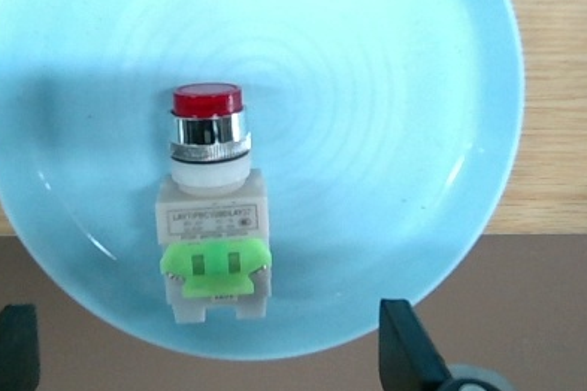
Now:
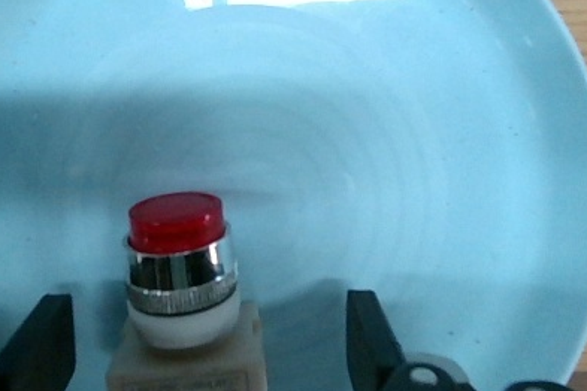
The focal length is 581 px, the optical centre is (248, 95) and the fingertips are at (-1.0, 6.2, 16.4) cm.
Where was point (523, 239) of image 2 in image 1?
[460, 132]
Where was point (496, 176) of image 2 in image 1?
[443, 84]
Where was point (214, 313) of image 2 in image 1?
[234, 164]
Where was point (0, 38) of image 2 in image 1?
out of view
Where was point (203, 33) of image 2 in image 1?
out of view
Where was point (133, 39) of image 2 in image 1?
out of view
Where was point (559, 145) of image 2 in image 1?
[489, 63]
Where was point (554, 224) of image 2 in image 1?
[483, 120]
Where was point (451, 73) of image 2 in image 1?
[414, 4]
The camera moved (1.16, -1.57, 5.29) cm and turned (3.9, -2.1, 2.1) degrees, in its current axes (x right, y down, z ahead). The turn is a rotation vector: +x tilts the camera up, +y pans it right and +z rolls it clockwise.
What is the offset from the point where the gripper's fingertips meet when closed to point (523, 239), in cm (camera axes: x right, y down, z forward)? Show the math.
Same point in image 1: (460, 132)
Lens distortion: small
Corrected for the turn = (460, 132) rotated by (-3.9, 2.1, -2.1) degrees = (488, 164)
Parallax in y = 164 − 239 = -75 px
Pixels from centre = 164 − 95 = 69 px
Depth = (focal length × move down − pixels from centre × move ahead) ÷ parallax = (581 × (-1.57) − 69 × 5.29) ÷ (-75) = (-912.17 − 365.01) ÷ (-75) = -1277.18 ÷ (-75) = 17.0 cm
Right of the camera = (x − centre x) × depth ÷ focal length = (523 − 248) × 17.0 ÷ 581 = 8.0 cm
Down from the camera = (y − centre y) × depth ÷ focal length = (239 − 95) × 17.0 ÷ 581 = 4.2 cm
Offset = (right, down, depth) − fingertips = (8.0, 4.2, 17.0) − (-1.0, 6.2, 16.4) = (9.0, -2.0, 0.6) cm
If I closed now, would that point be between the fingertips? no
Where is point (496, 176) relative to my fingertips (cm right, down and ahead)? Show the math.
Same point in image 1: (443, 84)
Lens distortion: small
Corrected for the turn = (443, 84) rotated by (-3.9, 2.1, -2.1) degrees = (467, 116)
Parallax in y = 116 − 176 = -60 px
Pixels from centre = 116 − 95 = 21 px
Depth = (focal length × move down − pixels from centre × move ahead) ÷ parallax = (581 × (-1.57) − 21 × 5.29) ÷ (-60) = (-912.17 − 111.09) ÷ (-60) = -1023.26 ÷ (-60) = 17.1 cm
Right of the camera = (x − centre x) × depth ÷ focal length = (496 − 248) × 17.1 ÷ 581 = 7.3 cm
Down from the camera = (y − centre y) × depth ÷ focal length = (176 − 95) × 17.1 ÷ 581 = 2.4 cm
Offset = (right, down, depth) − fingertips = (7.3, 2.4, 17.1) − (-1.0, 6.2, 16.4) = (8.3, -3.8, 0.7) cm
If I closed now, would that point be between the fingertips? no
